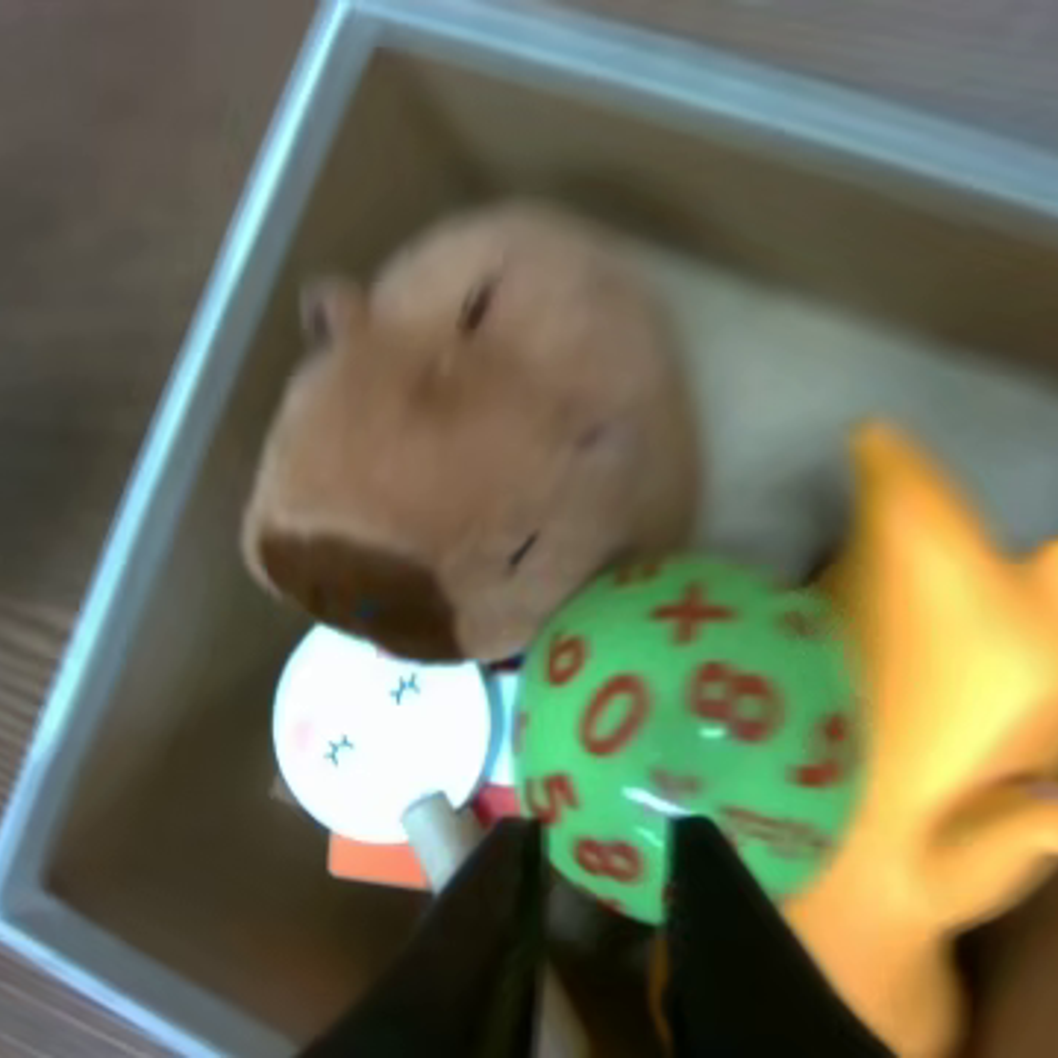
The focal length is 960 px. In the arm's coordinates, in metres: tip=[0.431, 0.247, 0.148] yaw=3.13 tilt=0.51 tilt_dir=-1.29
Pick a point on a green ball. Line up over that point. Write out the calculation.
Green ball: pixel (692, 718)
Where the gripper would land: (642, 773)
Gap right in the picture ≈ 0.008 m
Gap up in the picture ≈ 0.008 m
Picture right, in the arm's axes = (cos(yaw), sin(yaw)) = (cos(3.13), sin(3.13)) = (-1.000, 0.012)
Picture up, in the arm's axes = (-sin(yaw), cos(yaw)) = (-0.012, -1.000)
Move = gap right × picture right + gap up × picture up = 0.008 × (-1.000, 0.012) + 0.008 × (-0.012, -1.000) = (-0.008, -0.008) m
Target = tip + move = (0.431, 0.247) + (-0.008, -0.008) = (0.423, 0.239) m
Distance to move = √((-0.008)² + (-0.008)²) = 0.011 m
Lined up before the move (within 0.02 m)? 0.011 < 0.02, so yes
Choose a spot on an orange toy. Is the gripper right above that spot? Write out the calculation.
Orange toy: pixel (991, 636)
Where the gripper would land: (642, 773)
Gap right in the picture ≈ 0.062 m
Gap up in the picture ≈ 0.019 m
Picture right, in the arm's axes = (cos(yaw), sin(yaw)) = (cos(3.13), sin(3.13)) = (-1.000, 0.012)
Picture up, in the arm's axes = (-sin(yaw), cos(yaw)) = (-0.012, -1.000)
Move = gap right × picture right + gap up × picture up = 0.062 × (-1.000, 0.012) + 0.019 × (-0.012, -1.000) = (-0.062, -0.018) m
Target = tip + move = (0.431, 0.247) + (-0.062, -0.018) = (0.369, 0.229) m
Distance to move = √((-0.062)² + (-0.018)²) = 0.065 m
Lined up (within 0.02 m)? 0.065 ≥ 0.02, so no
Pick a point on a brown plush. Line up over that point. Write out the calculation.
Brown plush: pixel (483, 456)
Where the gripper would land: (642, 773)
Gap right in the picture ≈ -0.027 m
Gap up in the picture ≈ 0.049 m
Picture right, in the arm's axes = (cos(yaw), sin(yaw)) = (cos(3.13), sin(3.13)) = (-1.000, 0.012)
Picture up, in the arm's axes = (-sin(yaw), cos(yaw)) = (-0.012, -1.000)
Move = gap right × picture right + gap up × picture up = -0.027 × (-1.000, 0.012) + 0.049 × (-0.012, -1.000) = (0.026, -0.049) m
Target = tip + move = (0.431, 0.247) + (0.026, -0.049) = (0.457, 0.198) m
Distance to move = √(0.026² + (-0.049)²) = 0.055 m
Lined up before the move (within 0.02 m)? 0.055 ≥ 0.02, so no
